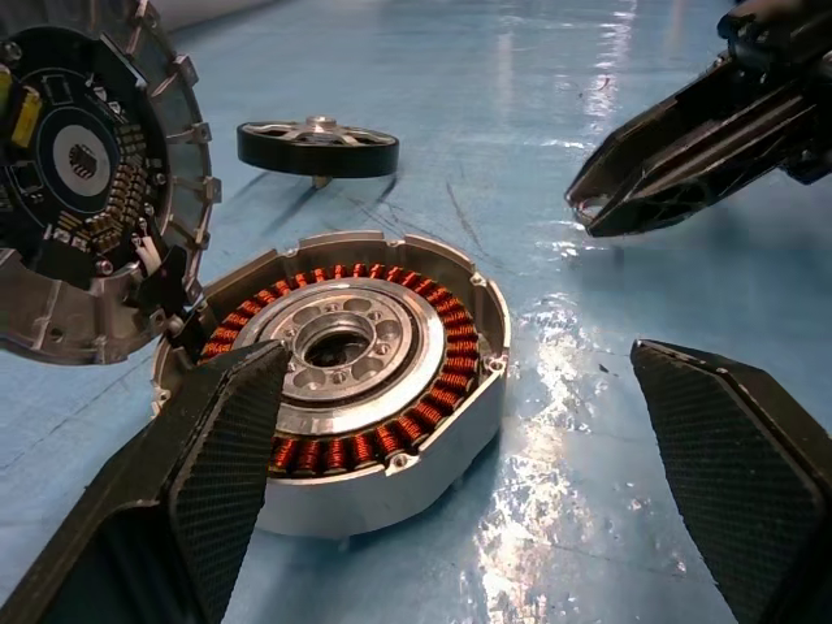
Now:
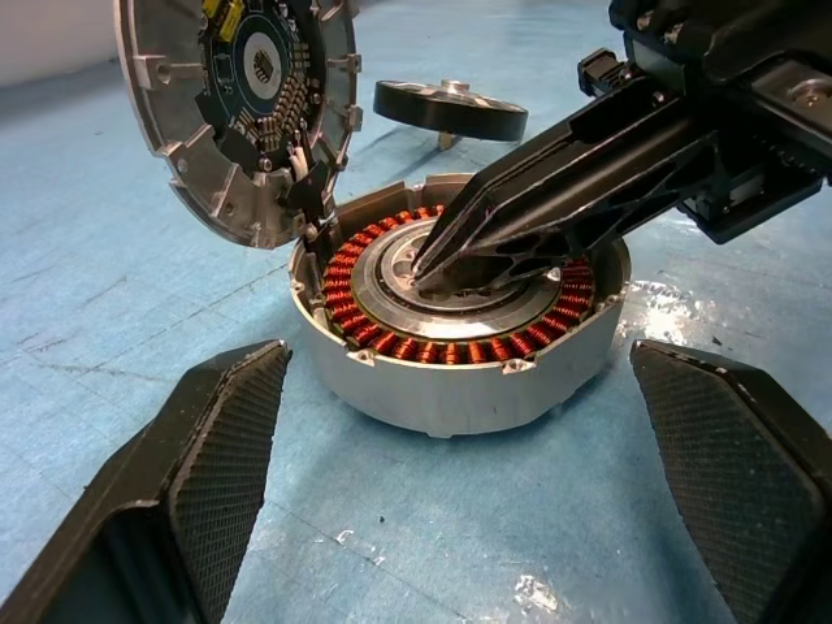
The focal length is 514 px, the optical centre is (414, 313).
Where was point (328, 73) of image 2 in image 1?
[170, 151]
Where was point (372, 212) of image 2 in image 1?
[247, 284]
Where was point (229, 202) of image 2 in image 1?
[54, 327]
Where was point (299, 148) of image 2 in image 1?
[147, 238]
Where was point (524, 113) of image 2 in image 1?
[396, 144]
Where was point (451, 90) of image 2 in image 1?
[318, 129]
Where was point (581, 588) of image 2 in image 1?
out of view
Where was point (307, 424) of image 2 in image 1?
hidden
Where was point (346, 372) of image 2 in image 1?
hidden
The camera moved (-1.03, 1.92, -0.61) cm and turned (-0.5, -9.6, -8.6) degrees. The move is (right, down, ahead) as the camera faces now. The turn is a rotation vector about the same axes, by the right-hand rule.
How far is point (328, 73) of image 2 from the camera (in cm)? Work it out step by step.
Same point in image 1: (170, 151)
Lens distortion: small
Corrected for the turn = (170, 151) rotated by (0.5, 9.6, 8.6) degrees = (293, 129)
Shift in y = 129 − 73 = 56 px
Pixels from centre = 129 − 313 = -184 px
Depth = (focal length × move down − pixels from centre × move ahead) ÷ shift = (514 × 1.92 − (-184) × (-0.61)) ÷ 56 = (986.88 − 112.24) ÷ 56 = 874.64 ÷ 56 = 15.6 cm
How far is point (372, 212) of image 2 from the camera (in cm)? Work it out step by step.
Same point in image 1: (247, 284)
Lens distortion: small
Corrected for the turn = (247, 284) rotated by (0.5, 9.6, 8.6) degrees = (344, 263)
Shift in y = 263 − 212 = 51 px
Pixels from centre = 263 − 313 = -50 px
Depth = (focal length × move down − pixels from centre × move ahead) ÷ shift = (514 × 1.92 − (-50) × (-0.61)) ÷ 51 = (986.88 − 30.5) ÷ 51 = 956.38 ÷ 51 = 18.8 cm
